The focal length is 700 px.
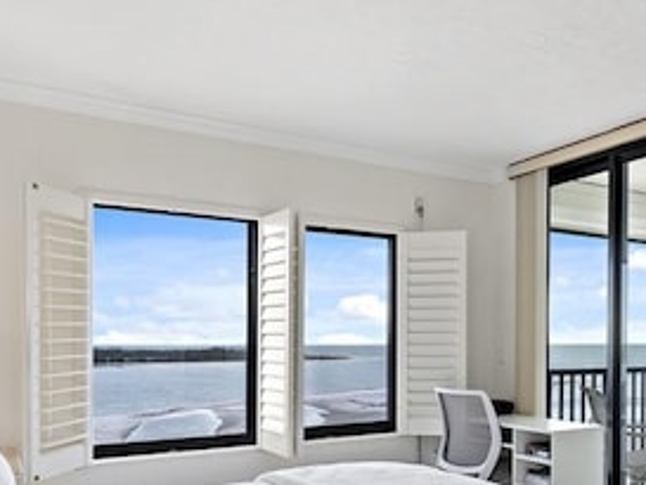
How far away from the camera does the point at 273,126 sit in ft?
14.4

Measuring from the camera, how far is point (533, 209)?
476cm

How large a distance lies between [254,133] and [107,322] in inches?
54.2

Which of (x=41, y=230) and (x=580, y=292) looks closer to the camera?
(x=41, y=230)

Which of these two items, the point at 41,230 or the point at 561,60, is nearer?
the point at 561,60

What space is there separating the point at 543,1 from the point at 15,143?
106 inches

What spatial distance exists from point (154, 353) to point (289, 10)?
2.30 metres

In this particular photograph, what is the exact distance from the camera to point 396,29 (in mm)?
2966

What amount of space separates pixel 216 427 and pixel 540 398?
210 cm

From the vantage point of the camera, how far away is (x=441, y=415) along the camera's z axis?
14.3 feet

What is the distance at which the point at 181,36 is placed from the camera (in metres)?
3.21

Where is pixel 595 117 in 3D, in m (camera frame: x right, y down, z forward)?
(1.52, -0.70, 3.84)

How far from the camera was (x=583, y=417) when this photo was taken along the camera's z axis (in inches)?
183

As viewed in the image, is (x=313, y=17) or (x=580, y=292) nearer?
(x=313, y=17)

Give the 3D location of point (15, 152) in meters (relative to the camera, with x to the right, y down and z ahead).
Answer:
(-1.47, -0.41, 3.99)

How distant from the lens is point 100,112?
4.15 metres

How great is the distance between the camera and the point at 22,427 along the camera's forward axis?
12.3 feet

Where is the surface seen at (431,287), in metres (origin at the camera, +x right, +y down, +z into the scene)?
(0.74, 0.30, 4.68)

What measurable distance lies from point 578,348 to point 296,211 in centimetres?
207

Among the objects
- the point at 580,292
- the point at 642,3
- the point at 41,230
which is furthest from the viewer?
the point at 580,292

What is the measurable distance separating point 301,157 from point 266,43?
4.77 ft

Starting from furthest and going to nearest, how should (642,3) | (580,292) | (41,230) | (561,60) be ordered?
(580,292) > (41,230) > (561,60) > (642,3)

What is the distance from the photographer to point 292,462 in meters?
4.33
